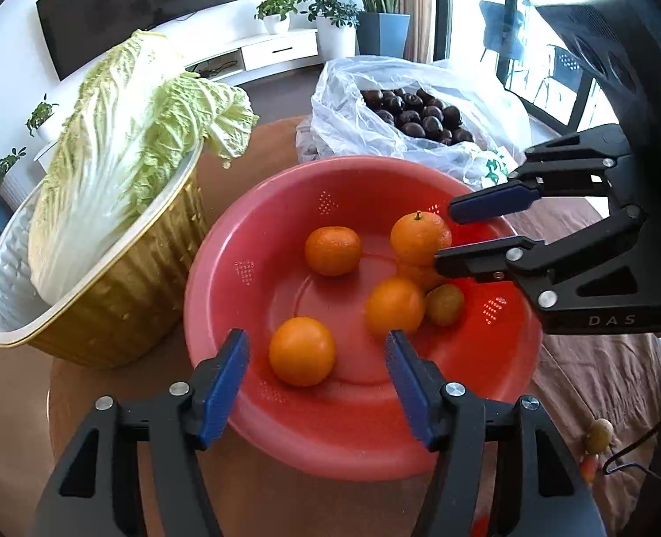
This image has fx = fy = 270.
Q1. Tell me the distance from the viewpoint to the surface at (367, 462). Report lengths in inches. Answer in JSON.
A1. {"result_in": 3.3}

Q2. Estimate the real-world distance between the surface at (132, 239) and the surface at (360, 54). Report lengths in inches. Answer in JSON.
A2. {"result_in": 92.9}

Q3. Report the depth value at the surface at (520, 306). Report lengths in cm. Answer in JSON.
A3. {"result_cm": 12.1}

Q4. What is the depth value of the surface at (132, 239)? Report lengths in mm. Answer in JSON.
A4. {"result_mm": 102}

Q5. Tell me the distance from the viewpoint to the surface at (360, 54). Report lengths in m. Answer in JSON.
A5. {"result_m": 1.691}

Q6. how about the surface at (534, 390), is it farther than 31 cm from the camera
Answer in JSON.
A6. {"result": false}

